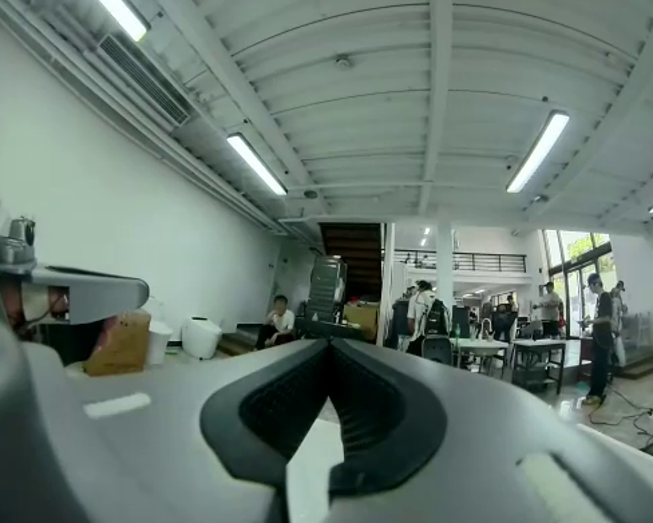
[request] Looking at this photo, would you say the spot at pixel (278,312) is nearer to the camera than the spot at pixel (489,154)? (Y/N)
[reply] N.
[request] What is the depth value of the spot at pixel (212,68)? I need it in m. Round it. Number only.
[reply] 1.1
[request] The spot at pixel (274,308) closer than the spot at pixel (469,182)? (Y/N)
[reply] N.
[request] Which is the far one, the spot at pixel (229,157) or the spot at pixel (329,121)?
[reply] spot at pixel (229,157)
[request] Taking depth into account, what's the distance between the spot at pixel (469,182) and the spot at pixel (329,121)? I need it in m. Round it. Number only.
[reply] 2.0
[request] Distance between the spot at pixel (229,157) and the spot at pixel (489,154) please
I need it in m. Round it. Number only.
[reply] 3.3
